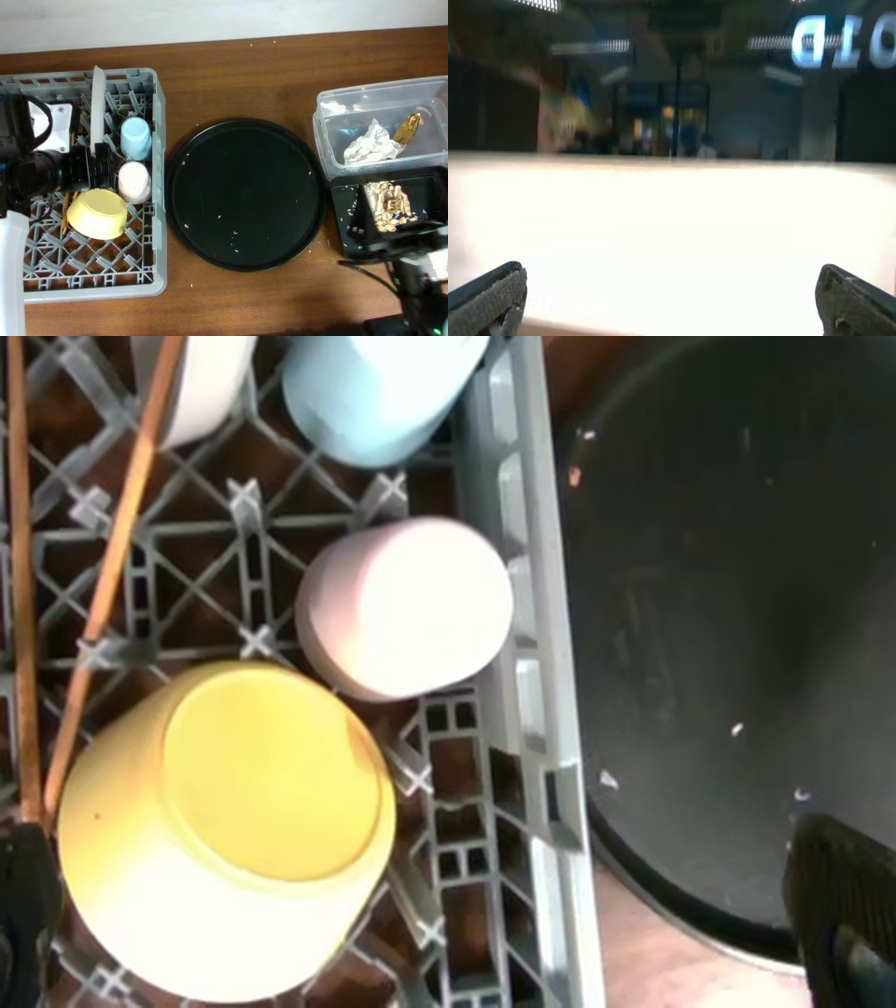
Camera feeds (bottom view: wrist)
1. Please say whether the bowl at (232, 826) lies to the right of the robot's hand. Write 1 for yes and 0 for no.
0
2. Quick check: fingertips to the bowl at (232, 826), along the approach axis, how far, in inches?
about 4.1 in
